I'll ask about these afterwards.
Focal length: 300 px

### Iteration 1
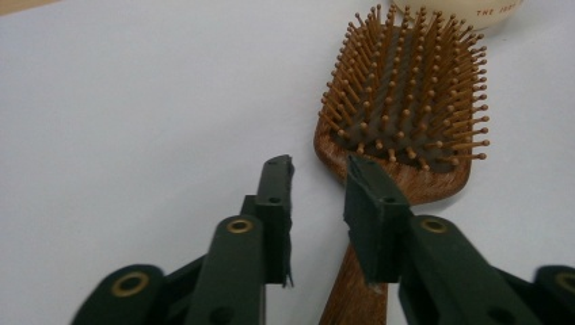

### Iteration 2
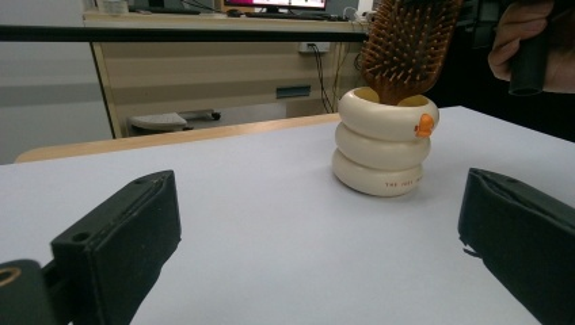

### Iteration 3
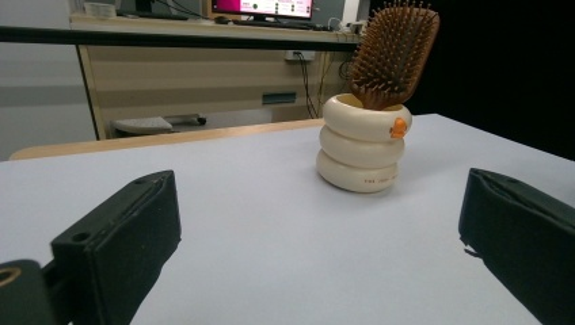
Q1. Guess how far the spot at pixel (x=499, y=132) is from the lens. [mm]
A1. about 919 mm

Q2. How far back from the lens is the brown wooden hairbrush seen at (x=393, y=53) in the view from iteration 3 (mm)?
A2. about 334 mm

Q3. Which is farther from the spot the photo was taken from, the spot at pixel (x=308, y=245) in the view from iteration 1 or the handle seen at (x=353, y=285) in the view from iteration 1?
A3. the spot at pixel (x=308, y=245) in the view from iteration 1

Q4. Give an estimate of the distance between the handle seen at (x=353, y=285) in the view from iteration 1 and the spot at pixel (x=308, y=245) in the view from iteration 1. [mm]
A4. about 46 mm

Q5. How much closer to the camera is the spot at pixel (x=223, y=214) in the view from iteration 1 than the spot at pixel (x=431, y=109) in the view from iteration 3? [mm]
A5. 1014 mm

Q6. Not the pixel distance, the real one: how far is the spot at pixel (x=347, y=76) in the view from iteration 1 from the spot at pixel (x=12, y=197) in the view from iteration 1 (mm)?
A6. about 198 mm

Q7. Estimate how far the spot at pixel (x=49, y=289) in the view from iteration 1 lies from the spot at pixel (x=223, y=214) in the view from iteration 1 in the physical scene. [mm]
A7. about 85 mm

